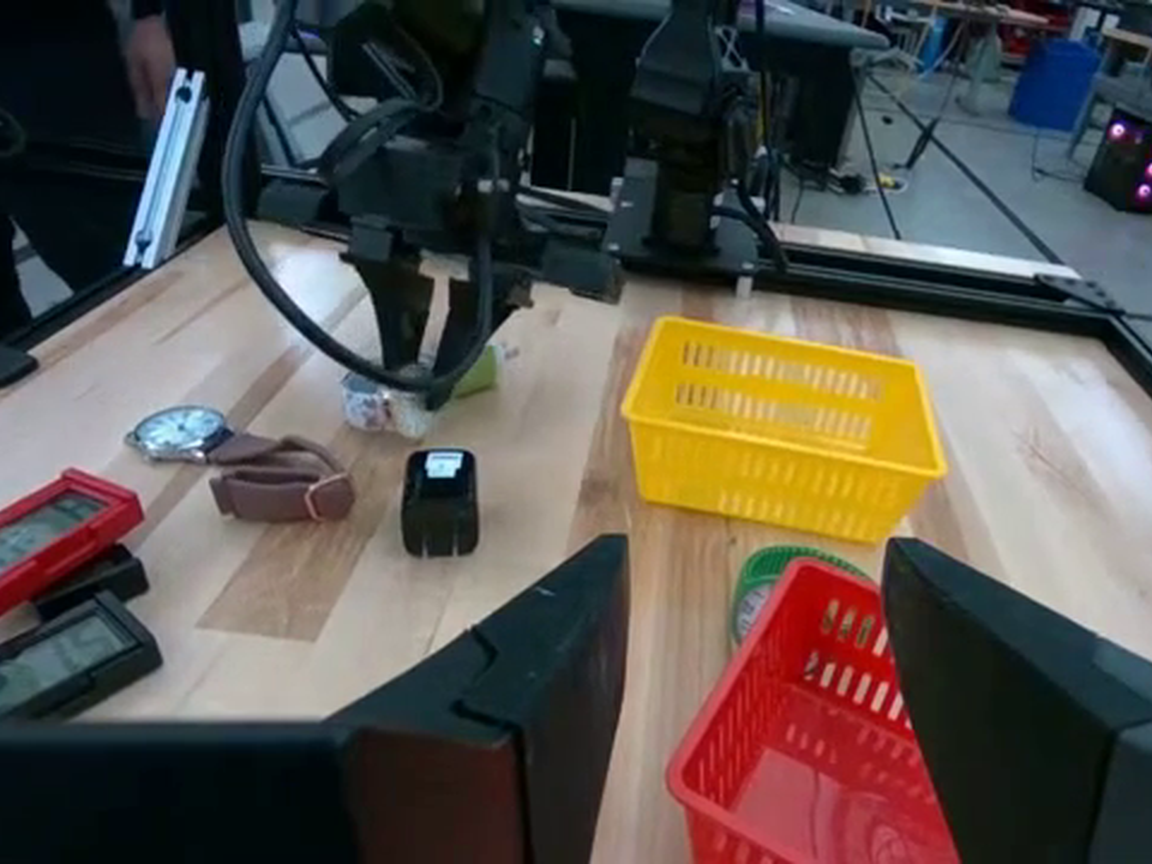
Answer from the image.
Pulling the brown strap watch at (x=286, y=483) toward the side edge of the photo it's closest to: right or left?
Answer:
Left
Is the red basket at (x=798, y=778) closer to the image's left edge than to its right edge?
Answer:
No
